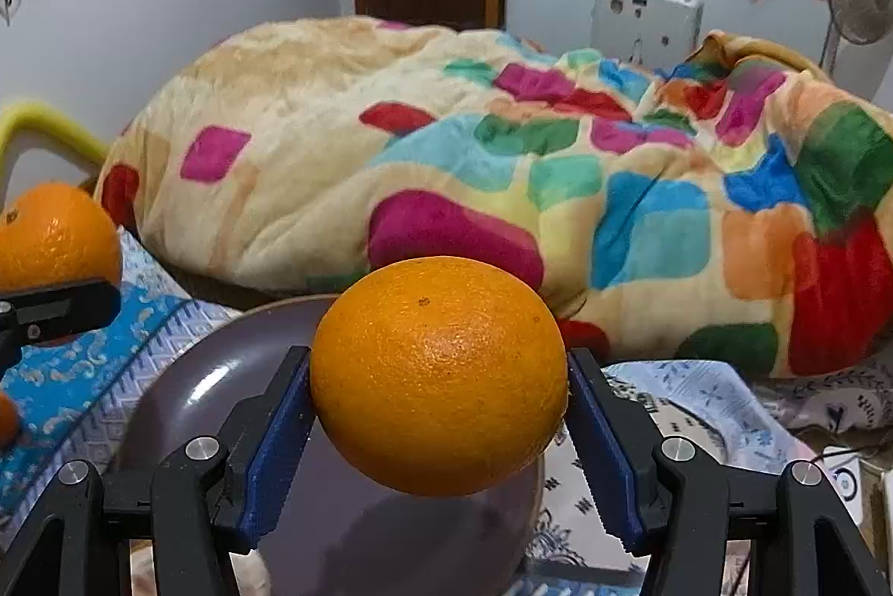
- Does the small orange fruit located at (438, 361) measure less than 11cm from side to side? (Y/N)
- Y.
